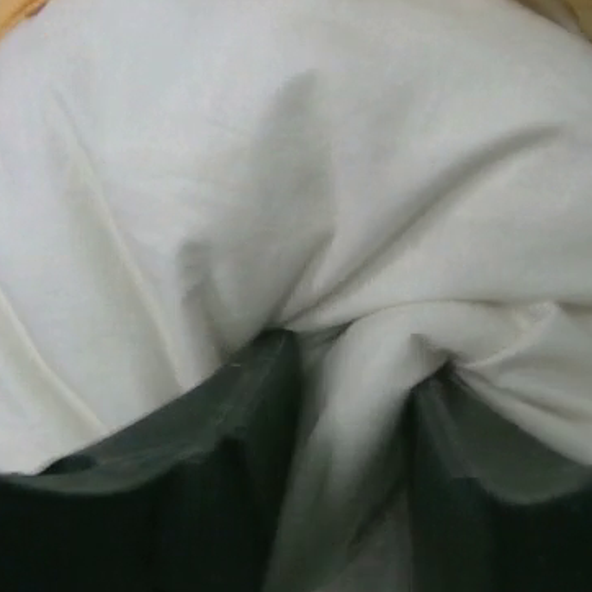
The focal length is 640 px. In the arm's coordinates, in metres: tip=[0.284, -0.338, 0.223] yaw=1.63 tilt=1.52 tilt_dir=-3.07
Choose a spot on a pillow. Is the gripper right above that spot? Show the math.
Pillow: pixel (375, 154)
Where the gripper would land: (345, 344)
Error right in the image ~ 0.022 m
Error up in the image ~ 0.009 m
Image right, in the arm's axes = (cos(yaw), sin(yaw)) = (cos(1.63), sin(1.63)) = (-0.059, 0.998)
Image up, in the arm's axes = (-sin(yaw), cos(yaw)) = (-0.998, -0.059)
Move = error right * image right + error up * image up = 0.022 * (-0.059, 0.998) + 0.009 * (-0.998, -0.059) = (-0.010, 0.021) m
Goal = tip + move = (0.284, -0.338) + (-0.010, 0.021) = (0.274, -0.317) m
Length of the move = sqrt((-0.010)**2 + 0.021**2) = 0.023 m
Lined up (within 0.02 m)? 0.023 >= 0.02, so no
